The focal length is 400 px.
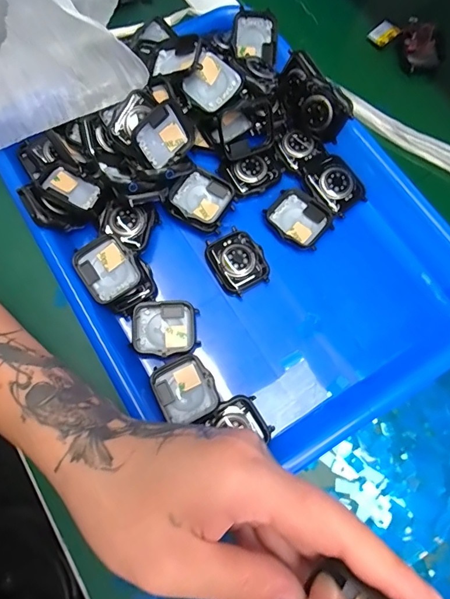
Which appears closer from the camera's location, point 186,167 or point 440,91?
point 186,167

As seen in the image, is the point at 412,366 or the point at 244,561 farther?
the point at 412,366

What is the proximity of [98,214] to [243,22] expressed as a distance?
7.40 inches

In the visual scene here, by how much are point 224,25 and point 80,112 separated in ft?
0.498

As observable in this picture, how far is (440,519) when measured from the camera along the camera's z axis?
261 mm

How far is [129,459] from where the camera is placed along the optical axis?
0.523 feet

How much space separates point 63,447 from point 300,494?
102 millimetres

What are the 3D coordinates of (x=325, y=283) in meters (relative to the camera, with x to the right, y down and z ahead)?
(0.074, -0.012, 0.298)

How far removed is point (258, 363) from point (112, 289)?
114 millimetres

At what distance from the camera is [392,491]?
264 millimetres

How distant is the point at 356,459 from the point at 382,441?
2.1 centimetres

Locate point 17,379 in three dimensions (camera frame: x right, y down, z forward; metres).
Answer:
(-0.102, 0.039, 0.189)

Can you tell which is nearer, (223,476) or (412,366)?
(223,476)

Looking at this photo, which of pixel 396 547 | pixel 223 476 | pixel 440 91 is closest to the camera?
pixel 223 476

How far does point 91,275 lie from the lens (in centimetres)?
27.4

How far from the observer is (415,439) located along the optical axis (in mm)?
272

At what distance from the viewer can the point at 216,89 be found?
29.2 centimetres

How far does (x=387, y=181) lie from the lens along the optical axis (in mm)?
308

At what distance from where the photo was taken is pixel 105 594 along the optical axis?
0.237 meters

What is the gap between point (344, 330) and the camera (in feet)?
0.945

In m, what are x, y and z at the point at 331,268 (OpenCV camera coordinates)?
(0.079, -0.023, 0.301)

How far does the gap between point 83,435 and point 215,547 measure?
7.1 centimetres

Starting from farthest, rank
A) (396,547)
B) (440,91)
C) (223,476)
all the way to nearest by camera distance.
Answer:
1. (440,91)
2. (396,547)
3. (223,476)
